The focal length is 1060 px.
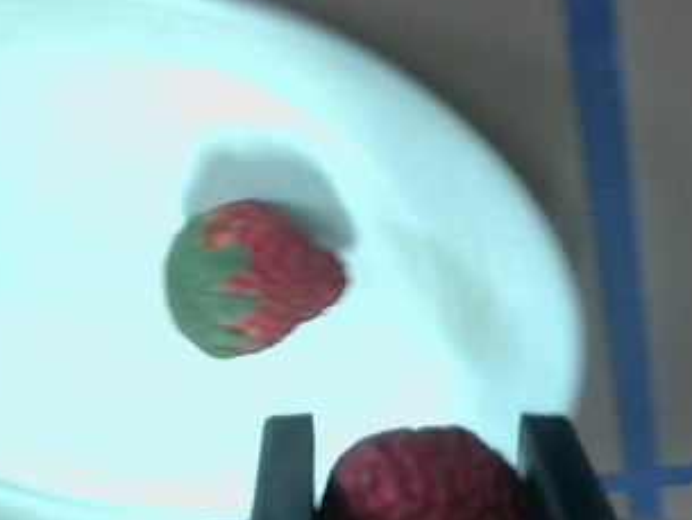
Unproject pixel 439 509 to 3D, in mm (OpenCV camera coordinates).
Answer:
(12, 32, 136)

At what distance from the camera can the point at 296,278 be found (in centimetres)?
20.6

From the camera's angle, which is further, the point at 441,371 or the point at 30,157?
the point at 441,371

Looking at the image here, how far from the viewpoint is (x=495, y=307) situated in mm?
226

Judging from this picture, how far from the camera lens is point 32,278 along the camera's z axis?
23.7cm

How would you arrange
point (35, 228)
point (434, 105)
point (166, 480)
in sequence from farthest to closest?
point (166, 480)
point (35, 228)
point (434, 105)

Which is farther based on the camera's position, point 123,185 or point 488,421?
point 488,421

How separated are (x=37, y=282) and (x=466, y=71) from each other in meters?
0.108

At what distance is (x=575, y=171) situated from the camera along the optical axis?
8.56 inches

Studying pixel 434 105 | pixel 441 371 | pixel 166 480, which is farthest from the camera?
pixel 166 480

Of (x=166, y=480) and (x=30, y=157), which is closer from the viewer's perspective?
(x=30, y=157)

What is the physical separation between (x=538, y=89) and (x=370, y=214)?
0.042 m

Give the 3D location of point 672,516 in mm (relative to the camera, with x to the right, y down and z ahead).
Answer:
(94, 74, 308)

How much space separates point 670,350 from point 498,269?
0.065 metres

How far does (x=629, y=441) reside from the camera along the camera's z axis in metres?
0.283

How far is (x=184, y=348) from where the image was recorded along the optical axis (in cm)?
25.2

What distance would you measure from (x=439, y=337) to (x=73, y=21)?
108 millimetres

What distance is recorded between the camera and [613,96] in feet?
0.669

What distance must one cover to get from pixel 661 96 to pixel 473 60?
0.038 meters

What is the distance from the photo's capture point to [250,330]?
0.205 metres

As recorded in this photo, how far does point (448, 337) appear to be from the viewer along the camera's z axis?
240 mm

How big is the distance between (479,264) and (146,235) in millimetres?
71

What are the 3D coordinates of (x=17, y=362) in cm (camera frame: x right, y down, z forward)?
(-7.9, 2.5, 25.7)
